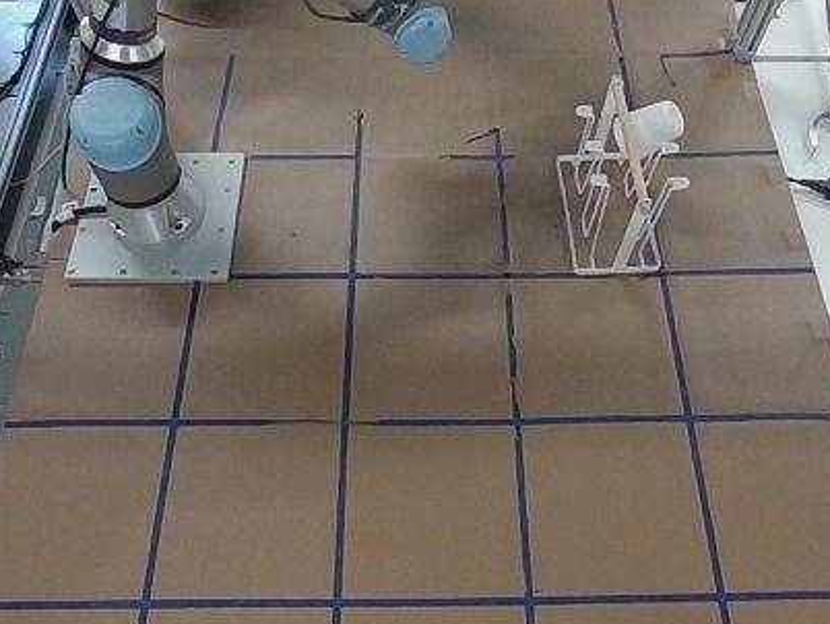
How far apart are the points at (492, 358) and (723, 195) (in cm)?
48.8
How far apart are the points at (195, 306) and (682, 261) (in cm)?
75.3
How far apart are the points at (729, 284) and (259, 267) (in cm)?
72.5
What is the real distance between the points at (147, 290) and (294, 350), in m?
0.26
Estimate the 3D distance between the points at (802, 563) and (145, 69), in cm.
110.8
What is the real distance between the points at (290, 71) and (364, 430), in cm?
71.5
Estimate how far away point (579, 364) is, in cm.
110.2
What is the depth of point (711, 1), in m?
1.49
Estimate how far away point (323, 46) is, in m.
1.44
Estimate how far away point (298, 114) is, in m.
1.35
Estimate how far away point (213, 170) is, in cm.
127.0
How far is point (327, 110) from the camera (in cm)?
135.0
